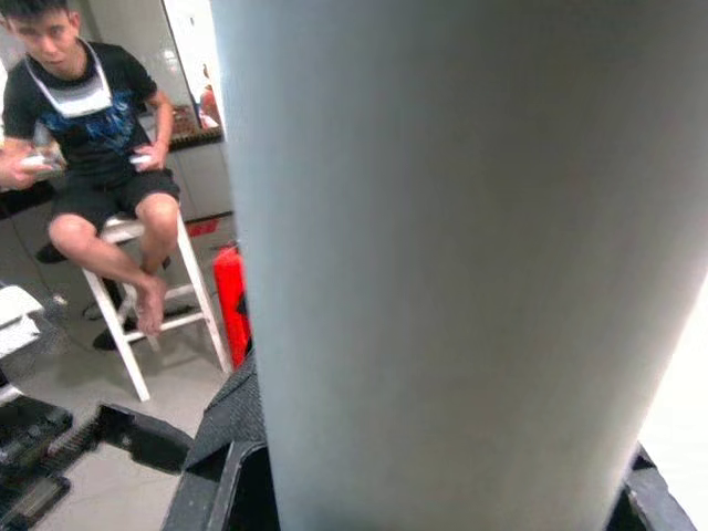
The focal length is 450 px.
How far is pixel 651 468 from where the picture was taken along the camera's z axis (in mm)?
66

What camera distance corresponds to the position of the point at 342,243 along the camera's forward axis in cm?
4.7

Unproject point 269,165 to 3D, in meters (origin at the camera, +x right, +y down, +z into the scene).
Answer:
(-0.009, -0.010, 0.047)

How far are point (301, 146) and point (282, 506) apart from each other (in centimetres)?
5.1

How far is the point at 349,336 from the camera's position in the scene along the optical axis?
2.00 inches

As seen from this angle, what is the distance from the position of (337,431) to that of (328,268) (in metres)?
0.022

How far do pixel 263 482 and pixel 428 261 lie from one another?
45 mm

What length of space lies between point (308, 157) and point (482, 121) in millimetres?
17

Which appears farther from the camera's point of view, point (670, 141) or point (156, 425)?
point (156, 425)

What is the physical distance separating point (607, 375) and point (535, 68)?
0.035 metres

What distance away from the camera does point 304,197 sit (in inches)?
1.82

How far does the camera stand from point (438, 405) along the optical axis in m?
0.052

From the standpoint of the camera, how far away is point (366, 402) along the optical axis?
54 mm

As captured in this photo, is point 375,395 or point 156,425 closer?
point 375,395

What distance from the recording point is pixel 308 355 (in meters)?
0.054

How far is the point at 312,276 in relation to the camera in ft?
0.162

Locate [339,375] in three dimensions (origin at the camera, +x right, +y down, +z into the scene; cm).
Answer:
(-0.2, 1.4, 5.3)

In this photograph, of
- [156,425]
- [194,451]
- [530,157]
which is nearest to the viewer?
[530,157]

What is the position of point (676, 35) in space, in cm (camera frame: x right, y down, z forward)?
(2.8, -1.9, 3.9)

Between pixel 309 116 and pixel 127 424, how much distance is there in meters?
0.239

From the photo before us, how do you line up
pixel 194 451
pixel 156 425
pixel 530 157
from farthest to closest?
pixel 156 425
pixel 194 451
pixel 530 157

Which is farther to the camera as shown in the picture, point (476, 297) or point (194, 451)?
point (194, 451)

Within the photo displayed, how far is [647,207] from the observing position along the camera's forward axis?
0.142 ft
